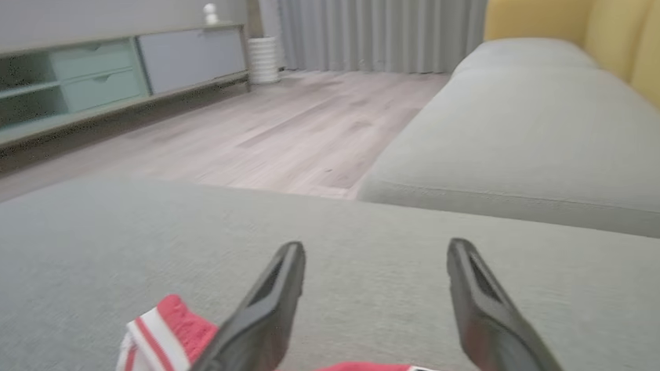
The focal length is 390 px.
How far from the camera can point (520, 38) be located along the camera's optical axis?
7.493ft

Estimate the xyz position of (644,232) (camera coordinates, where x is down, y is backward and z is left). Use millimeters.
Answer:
(56, -430, -387)

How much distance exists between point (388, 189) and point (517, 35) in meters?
2.370

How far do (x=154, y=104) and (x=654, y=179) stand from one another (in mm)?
2915

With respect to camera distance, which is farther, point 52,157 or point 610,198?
point 52,157

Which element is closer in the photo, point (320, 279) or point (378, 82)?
point (320, 279)

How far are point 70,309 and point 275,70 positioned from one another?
11.329ft

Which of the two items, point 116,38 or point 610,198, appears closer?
point 610,198

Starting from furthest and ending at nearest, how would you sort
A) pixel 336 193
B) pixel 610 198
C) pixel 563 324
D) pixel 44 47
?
pixel 44 47
pixel 336 193
pixel 610 198
pixel 563 324

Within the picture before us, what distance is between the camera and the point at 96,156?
1951mm

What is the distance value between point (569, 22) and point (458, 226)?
2.516 metres

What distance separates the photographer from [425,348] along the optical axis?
0.706ft

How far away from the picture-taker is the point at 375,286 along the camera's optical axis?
0.273 meters

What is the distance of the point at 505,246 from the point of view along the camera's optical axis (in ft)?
1.029

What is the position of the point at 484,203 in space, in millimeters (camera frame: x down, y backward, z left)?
(24, -511, -211)

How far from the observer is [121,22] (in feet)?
8.291

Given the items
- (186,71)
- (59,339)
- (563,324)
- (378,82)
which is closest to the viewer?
(563,324)

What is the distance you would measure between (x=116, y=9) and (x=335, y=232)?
106.28 inches

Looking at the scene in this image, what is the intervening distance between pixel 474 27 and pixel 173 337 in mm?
3668

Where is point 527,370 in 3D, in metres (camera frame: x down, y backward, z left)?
(0.034, -0.064, -0.036)

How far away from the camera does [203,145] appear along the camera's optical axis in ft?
6.541

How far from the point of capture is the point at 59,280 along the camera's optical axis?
330mm

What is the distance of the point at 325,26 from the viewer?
3.870 metres
